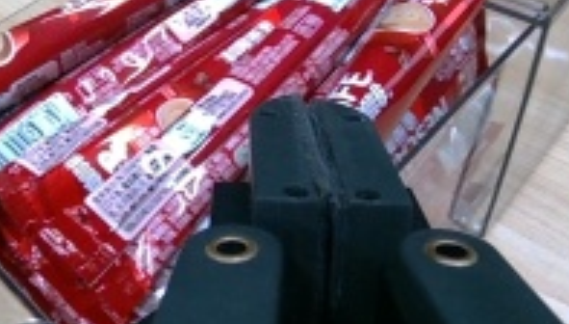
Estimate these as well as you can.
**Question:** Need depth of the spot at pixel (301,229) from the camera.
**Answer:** ~8.2 centimeters

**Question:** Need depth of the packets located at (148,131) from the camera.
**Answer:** ~16.4 centimeters

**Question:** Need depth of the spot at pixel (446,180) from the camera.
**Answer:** ~20.4 centimeters

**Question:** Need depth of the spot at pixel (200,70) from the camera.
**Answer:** ~18.3 centimeters

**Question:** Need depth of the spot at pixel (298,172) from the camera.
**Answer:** ~8.9 centimeters

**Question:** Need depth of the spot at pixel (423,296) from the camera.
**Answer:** ~6.8 centimeters

